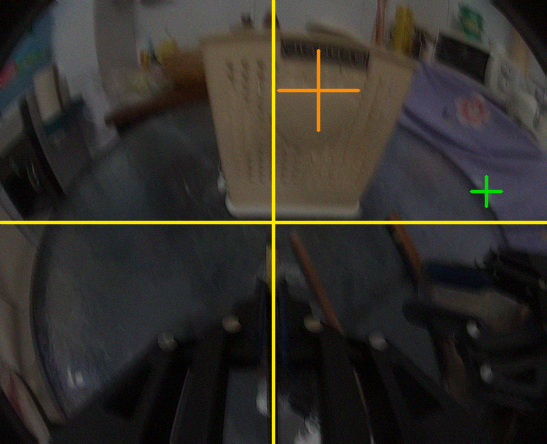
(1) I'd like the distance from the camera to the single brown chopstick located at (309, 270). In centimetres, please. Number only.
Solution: 16.5
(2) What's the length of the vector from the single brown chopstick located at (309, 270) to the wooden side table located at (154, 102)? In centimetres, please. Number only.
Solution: 68.3
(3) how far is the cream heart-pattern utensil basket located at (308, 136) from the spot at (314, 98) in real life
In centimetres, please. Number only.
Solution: 2.9
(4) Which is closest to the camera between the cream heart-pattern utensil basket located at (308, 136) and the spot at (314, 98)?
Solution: spot at (314, 98)
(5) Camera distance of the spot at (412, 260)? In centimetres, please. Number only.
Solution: 16.2
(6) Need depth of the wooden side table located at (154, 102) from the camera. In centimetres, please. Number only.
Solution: 49.6
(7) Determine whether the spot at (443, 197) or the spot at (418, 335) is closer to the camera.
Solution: spot at (418, 335)
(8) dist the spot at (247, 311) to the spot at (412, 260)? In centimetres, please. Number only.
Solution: 15.8
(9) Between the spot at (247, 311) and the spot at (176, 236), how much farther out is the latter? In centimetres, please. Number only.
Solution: 9.0
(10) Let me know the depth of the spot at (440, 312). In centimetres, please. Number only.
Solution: 8.3
